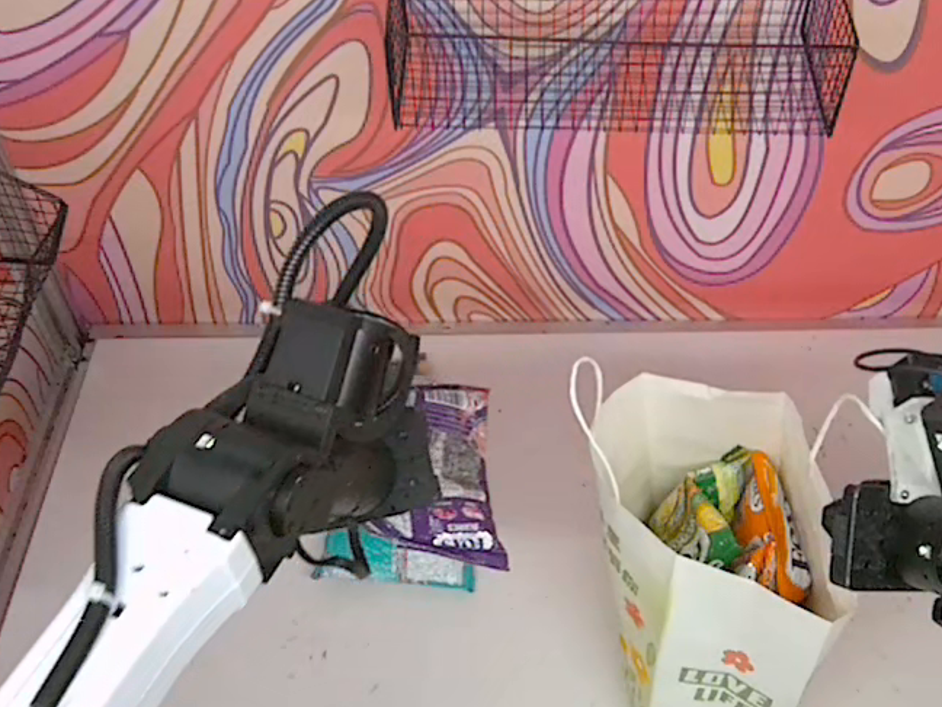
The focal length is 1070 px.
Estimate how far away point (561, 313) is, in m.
1.274
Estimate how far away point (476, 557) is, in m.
0.774
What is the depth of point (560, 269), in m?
1.226
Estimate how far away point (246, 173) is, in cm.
111.8
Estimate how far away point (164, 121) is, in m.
1.069
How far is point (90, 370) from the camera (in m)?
1.202
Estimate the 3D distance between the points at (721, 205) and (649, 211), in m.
0.079
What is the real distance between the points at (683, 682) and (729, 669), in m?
0.042
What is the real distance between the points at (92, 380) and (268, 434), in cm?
75.0
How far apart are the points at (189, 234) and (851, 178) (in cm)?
72.3
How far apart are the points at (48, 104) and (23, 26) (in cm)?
7.8
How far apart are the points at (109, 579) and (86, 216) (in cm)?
79.3
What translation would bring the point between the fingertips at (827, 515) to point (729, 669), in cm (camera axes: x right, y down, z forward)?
-6.2, 11.9, 4.5
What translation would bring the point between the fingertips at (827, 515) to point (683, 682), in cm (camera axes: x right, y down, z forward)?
-9.2, 13.5, 7.0
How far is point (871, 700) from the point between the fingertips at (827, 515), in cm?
27.6
